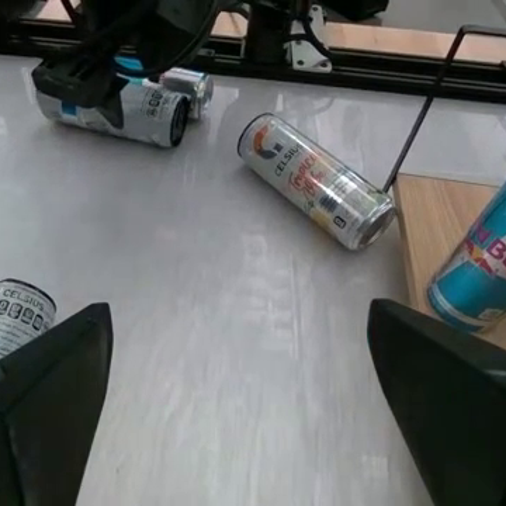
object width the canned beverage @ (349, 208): 5 centimetres
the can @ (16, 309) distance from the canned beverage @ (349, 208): 27 centimetres
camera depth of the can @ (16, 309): 30 centimetres
